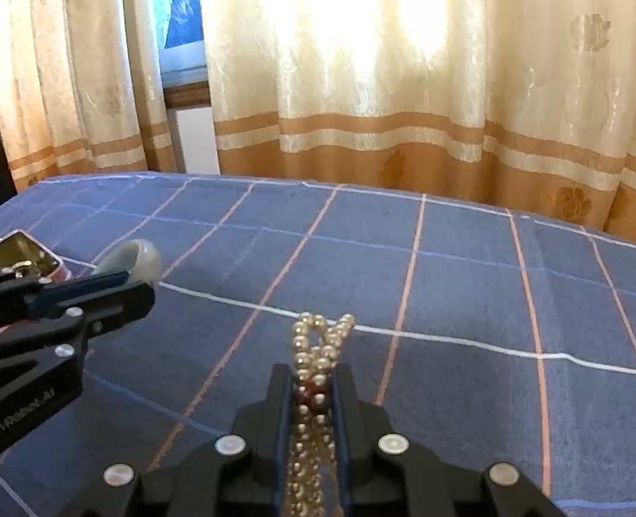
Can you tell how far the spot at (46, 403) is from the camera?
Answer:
Approximately 84 mm.
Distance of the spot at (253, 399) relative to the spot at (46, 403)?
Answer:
Best guess: 108 mm.
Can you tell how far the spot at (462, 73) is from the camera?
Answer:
545 mm from the camera.
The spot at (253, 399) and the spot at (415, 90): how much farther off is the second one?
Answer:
469 mm more distance.
